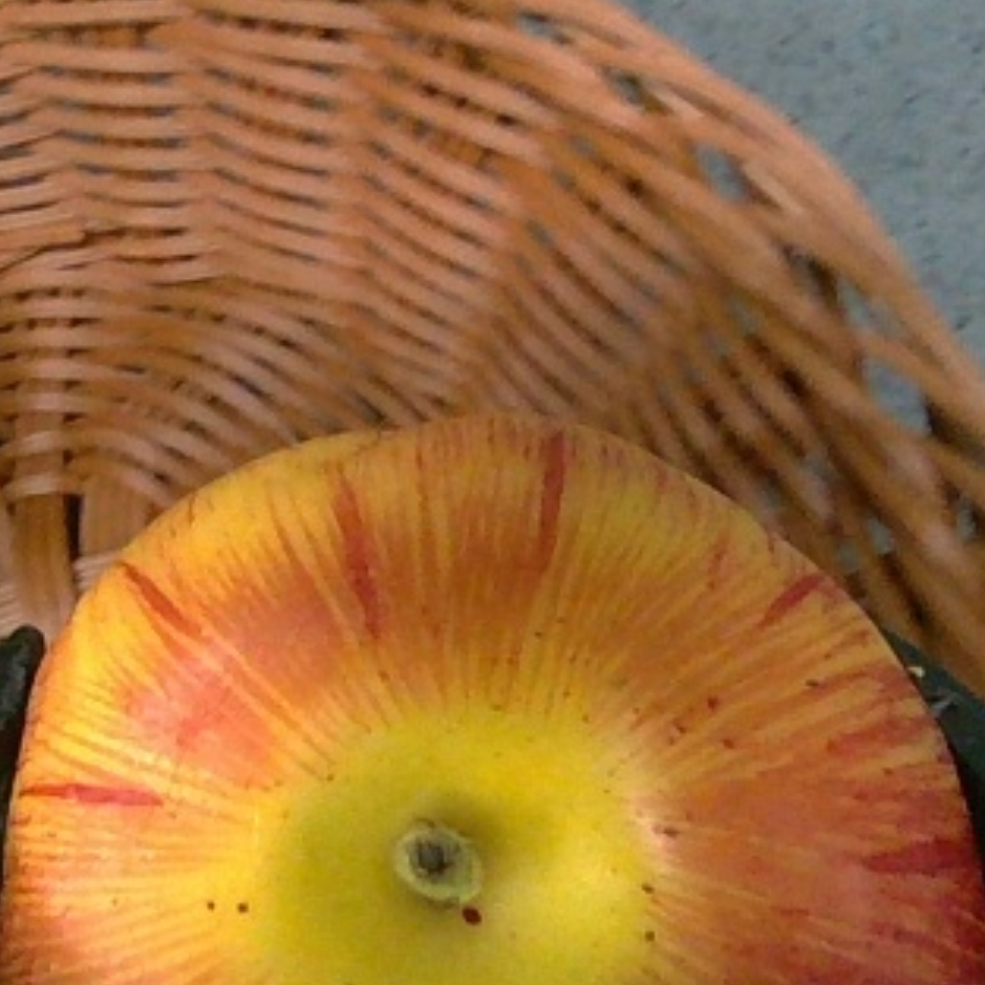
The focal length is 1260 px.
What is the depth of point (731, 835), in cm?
6.8
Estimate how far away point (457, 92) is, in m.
0.159
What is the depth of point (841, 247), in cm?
13.6
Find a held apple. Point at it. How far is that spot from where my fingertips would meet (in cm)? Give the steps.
Where the fingertips would meet: at (423, 651), depth ≈ 10.2 cm
Held apple: at (489, 822), depth ≈ 7.0 cm
Forward = object depth - fingertip depth = 7.0 - 10.2 = -3.2 cm
Right of the fingertips ≈ 0.1 cm
Down from the fingertips ≈ 0.3 cm
Distance = sqrt(forward^2 + right^2 + down^2) = sqrt((-3.2)^2 + 0.1^2 + 0.3^2) = 3.2 cm
